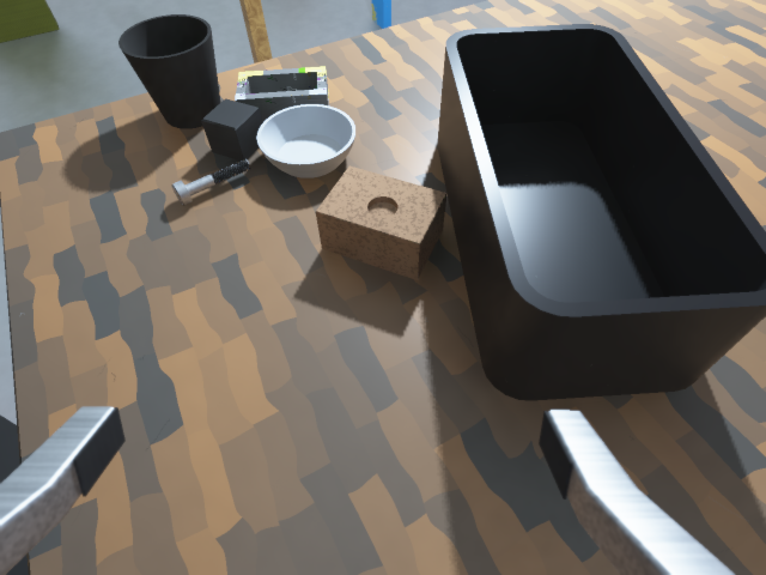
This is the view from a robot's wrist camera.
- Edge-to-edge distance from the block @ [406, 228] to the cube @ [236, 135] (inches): 4.4 in
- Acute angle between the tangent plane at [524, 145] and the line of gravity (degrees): 90°
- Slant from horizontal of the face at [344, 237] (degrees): 90°
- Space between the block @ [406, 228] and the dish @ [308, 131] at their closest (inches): 1.2 in
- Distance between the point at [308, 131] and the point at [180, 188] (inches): 5.2 in
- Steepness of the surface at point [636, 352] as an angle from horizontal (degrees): 90°
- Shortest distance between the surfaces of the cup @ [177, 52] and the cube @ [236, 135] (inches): 1.0 in
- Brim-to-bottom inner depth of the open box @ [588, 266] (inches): 3.3 in
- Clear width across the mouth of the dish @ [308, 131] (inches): 3.1 in
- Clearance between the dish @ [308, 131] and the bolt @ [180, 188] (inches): 0.6 in
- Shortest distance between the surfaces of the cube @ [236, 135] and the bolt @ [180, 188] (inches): 0.4 in
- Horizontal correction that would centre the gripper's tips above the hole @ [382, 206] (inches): 8.4 in
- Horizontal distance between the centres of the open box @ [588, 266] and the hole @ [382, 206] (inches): 5.0 in
